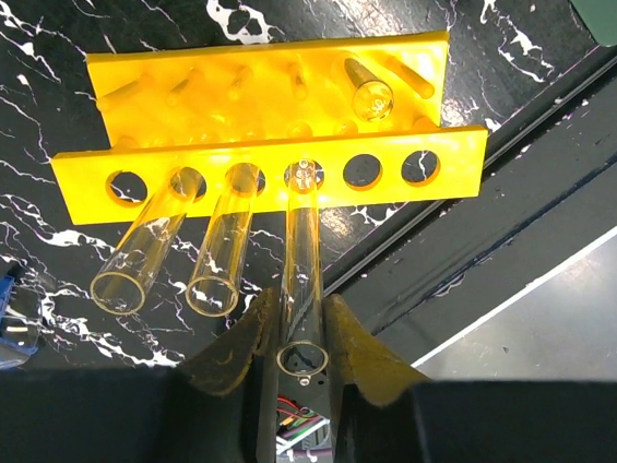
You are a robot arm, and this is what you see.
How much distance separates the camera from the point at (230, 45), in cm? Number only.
28.0

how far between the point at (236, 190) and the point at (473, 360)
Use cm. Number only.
33.9

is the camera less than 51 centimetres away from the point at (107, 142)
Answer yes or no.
yes

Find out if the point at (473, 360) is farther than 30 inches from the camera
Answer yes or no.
no

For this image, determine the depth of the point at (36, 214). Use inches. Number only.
13.1

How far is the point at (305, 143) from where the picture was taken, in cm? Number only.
22.3

